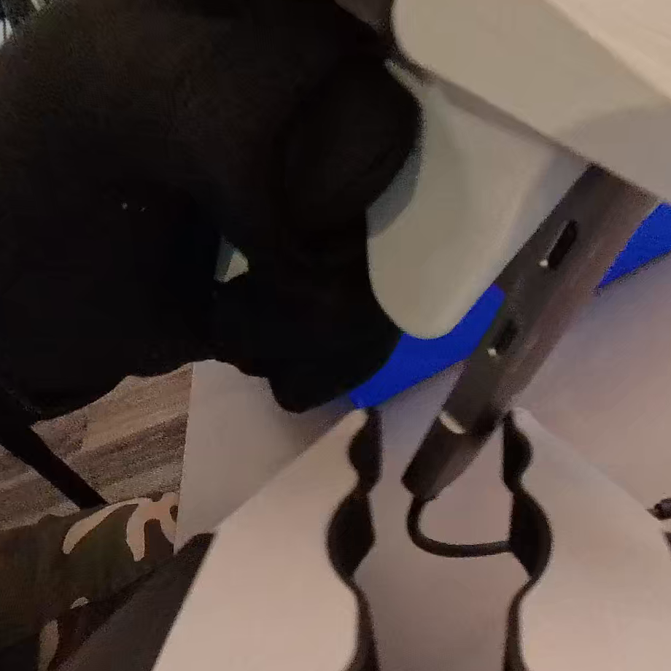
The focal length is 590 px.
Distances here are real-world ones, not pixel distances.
the spot at (469, 334)–the spot at (64, 168) distance: 9 inches
the spot at (114, 508) minus the spot at (323, 520) depth: 12 inches
nearest to cam (the spot at (64, 168)|the spot at (665, 478)): the spot at (64, 168)
